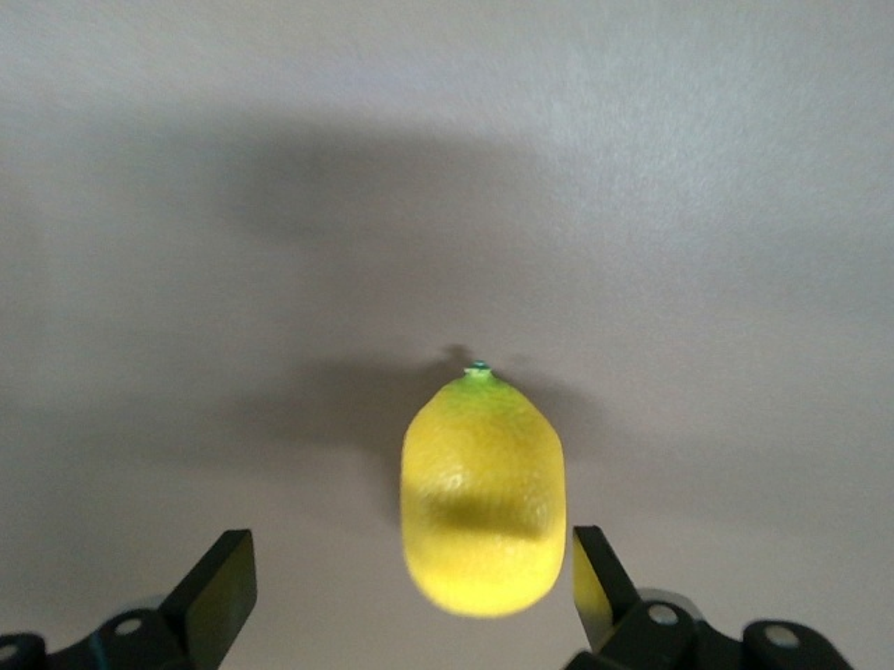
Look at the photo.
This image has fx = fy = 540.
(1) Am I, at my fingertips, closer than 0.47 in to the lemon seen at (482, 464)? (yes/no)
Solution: No
